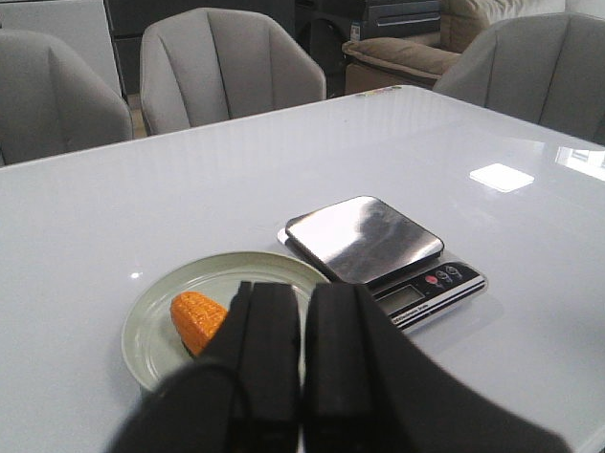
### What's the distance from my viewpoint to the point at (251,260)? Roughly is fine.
51 centimetres.

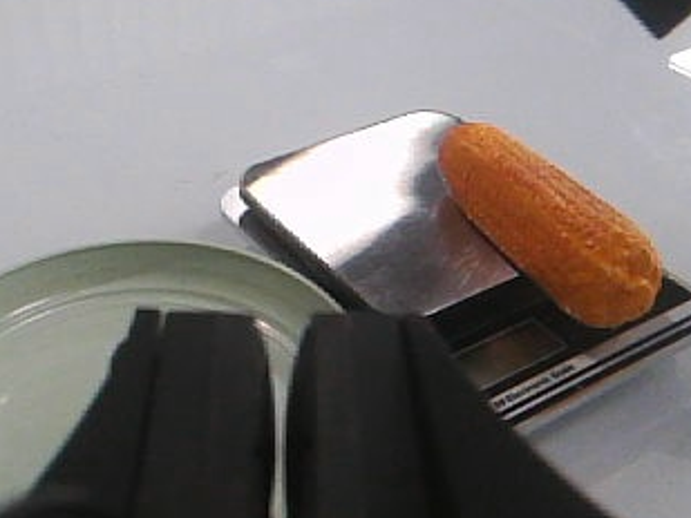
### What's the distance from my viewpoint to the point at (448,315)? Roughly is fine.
47 centimetres.

